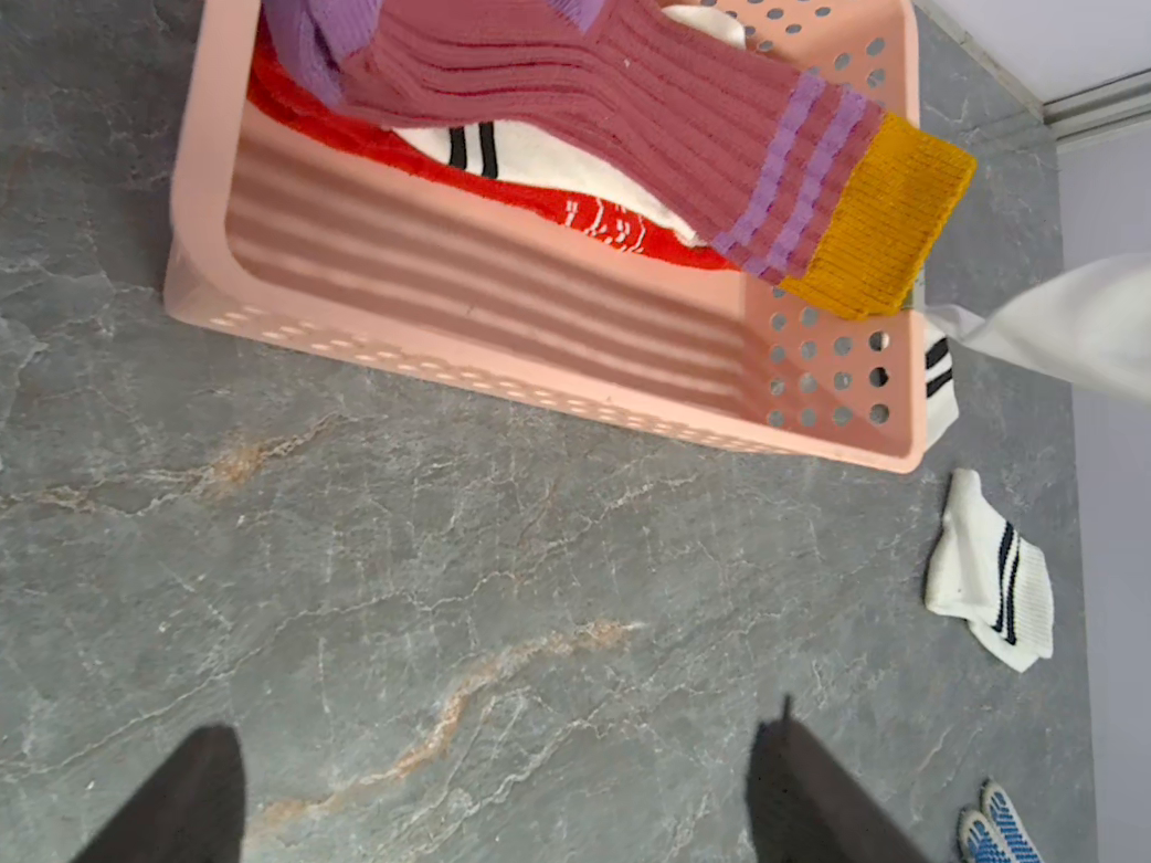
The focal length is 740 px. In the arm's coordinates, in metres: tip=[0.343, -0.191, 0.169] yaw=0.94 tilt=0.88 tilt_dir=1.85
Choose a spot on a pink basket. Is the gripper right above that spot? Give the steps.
Pink basket: pixel (329, 256)
Spot straight below the gripper: (172, 618)
Offset right in the image: about 0.042 m
Offset up in the image: about 0.106 m
Image right, in the arm's axes = (cos(yaw), sin(yaw)) = (cos(0.94), sin(0.94)) = (0.590, 0.808)
Image up, in the arm's axes = (-sin(yaw), cos(yaw)) = (-0.808, 0.590)
Move = offset right * image right + offset up * image up = 0.042 * (0.590, 0.808) + 0.106 * (-0.808, 0.590) = (-0.061, 0.096) m
New position = tip + move = (0.343, -0.191) + (-0.061, 0.096) = (0.282, -0.095) m
Length of the move = sqrt((-0.061)^2 + 0.096^2) = 0.114 m
Lined up (within 0.02 m)? 0.114 >= 0.02, so no
